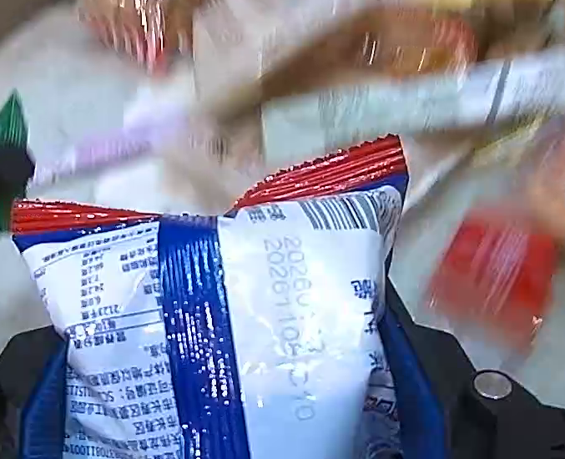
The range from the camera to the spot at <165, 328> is 8.9 centimetres.
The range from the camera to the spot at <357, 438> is 9.1 centimetres.
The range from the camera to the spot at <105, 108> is 31.3 centimetres.
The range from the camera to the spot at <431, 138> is 22.0 centimetres.
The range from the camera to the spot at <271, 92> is 25.0 centimetres.
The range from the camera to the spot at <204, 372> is 8.6 centimetres.
